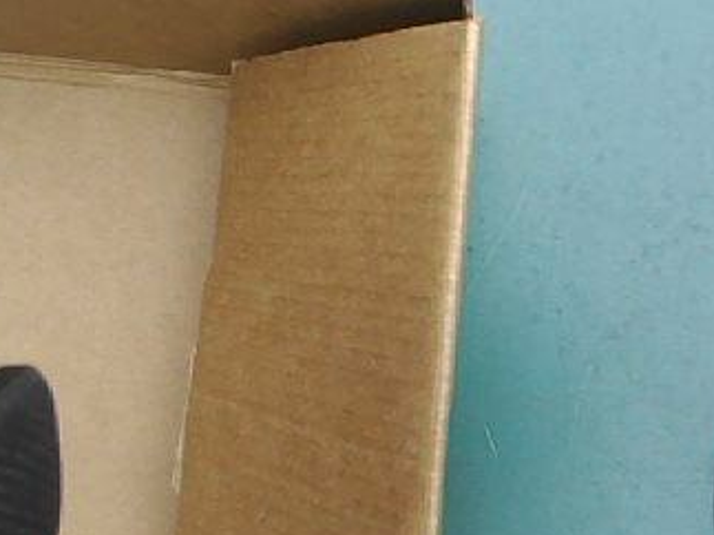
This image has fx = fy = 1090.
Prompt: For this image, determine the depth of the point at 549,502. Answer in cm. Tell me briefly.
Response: In this image, the depth of the point at 549,502 is roughly 32.3 centimeters.

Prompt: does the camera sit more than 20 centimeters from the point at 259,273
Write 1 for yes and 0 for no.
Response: 1

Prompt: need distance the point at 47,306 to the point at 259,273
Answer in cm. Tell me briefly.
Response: Straight-line distance, the point at 47,306 to the point at 259,273: 8.9 centimeters.

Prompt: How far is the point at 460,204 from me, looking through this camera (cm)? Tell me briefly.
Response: The point at 460,204 sits 22.3 centimeters from the camera.

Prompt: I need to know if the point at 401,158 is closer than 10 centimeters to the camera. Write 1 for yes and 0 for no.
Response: 0

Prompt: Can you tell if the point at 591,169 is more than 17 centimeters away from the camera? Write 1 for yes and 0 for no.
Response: 1

